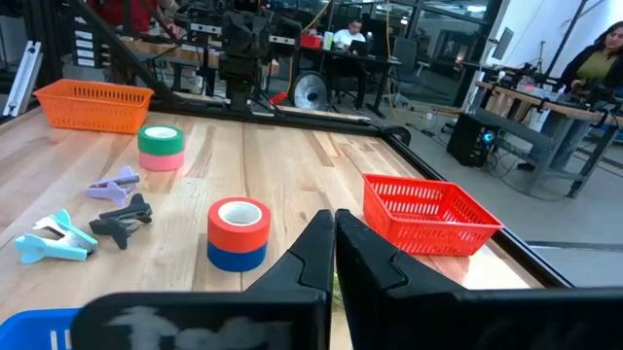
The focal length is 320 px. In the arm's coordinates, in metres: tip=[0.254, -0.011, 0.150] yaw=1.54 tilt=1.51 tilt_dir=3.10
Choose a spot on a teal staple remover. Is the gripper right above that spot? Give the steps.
Teal staple remover: pixel (74, 246)
Going straight down, the gripper lands: below the picture
Gap right in the picture: about -0.205 m
Gap up in the picture: about 0.141 m
Picture right, in the arm's axes = (cos(yaw), sin(yaw)) = (cos(1.54), sin(1.54)) = (0.031, 1.000)
Picture up, in the arm's axes = (-sin(yaw), cos(yaw)) = (-1.000, 0.031)
Move = gap right * picture right + gap up * picture up = -0.205 * (0.031, 1.000) + 0.141 * (-1.000, 0.031) = (-0.147, -0.201) m
Goal = tip + move = (0.254, -0.011) + (-0.147, -0.201) = (0.107, -0.212) m
Length of the move = sqrt((-0.147)^2 + (-0.201)^2) = 0.249 m
Lined up (within 0.02 m)? 0.249 >= 0.02, so no
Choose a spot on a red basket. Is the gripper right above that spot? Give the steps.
Red basket: pixel (422, 213)
Going straight down, the gripper lands: below the picture
Gap right in the picture: about 0.185 m
Gap up in the picture: about 0.320 m
Picture right, in the arm's axes = (cos(yaw), sin(yaw)) = (cos(1.54), sin(1.54)) = (0.031, 1.000)
Picture up, in the arm's axes = (-sin(yaw), cos(yaw)) = (-1.000, 0.031)
Move = gap right * picture right + gap up * picture up = 0.185 * (0.031, 1.000) + 0.320 * (-1.000, 0.031) = (-0.314, 0.195) m
Goal = tip + move = (0.254, -0.011) + (-0.314, 0.195) = (-0.060, 0.184) m
Length of the move = sqrt((-0.314)^2 + 0.195^2) = 0.370 m
Lined up (within 0.02 m)? 0.370 >= 0.02, so no
